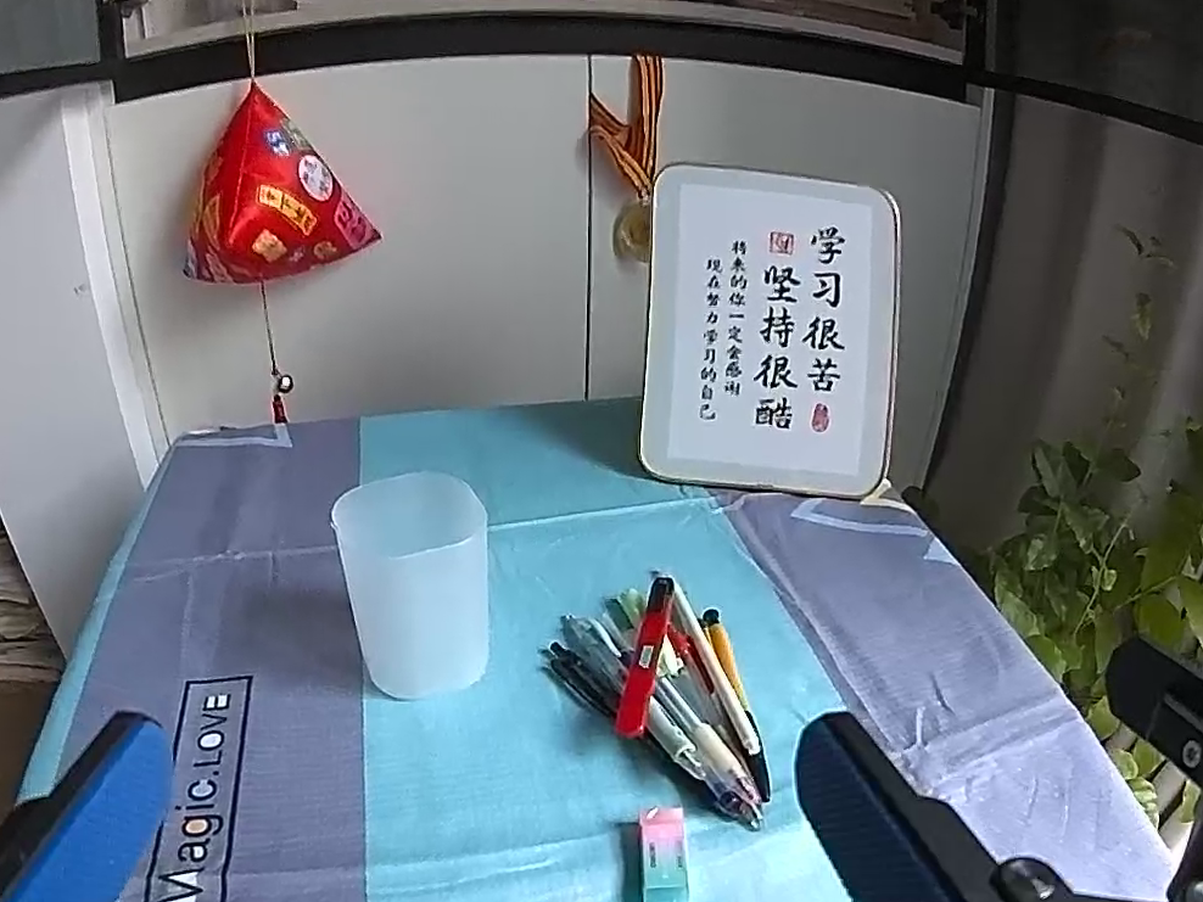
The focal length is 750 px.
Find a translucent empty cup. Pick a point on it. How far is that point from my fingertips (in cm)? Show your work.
Where the fingertips would meet: at (492, 700), depth ≈ 13.1 cm
Translucent empty cup: at (414, 584), depth ≈ 33.7 cm
Ahead = object depth − fingertip depth = 33.7 − 13.1 = 20.6 cm
Right of the fingertips ≈ -3.6 cm
Down from the fingertips ≈ 0.1 cm
Distance = √(ahead² + right² + down²) = √(20.6² + (-3.6)² + 0.1²) = 20.9 cm
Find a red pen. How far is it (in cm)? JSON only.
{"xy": [643, 661], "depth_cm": 36.7}
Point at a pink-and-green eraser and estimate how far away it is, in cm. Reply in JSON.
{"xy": [661, 858], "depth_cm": 28.4}
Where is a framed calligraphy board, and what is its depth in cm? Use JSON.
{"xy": [771, 332], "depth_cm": 51.5}
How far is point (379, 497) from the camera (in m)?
0.379
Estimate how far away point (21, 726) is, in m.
0.982
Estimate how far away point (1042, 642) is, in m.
0.516
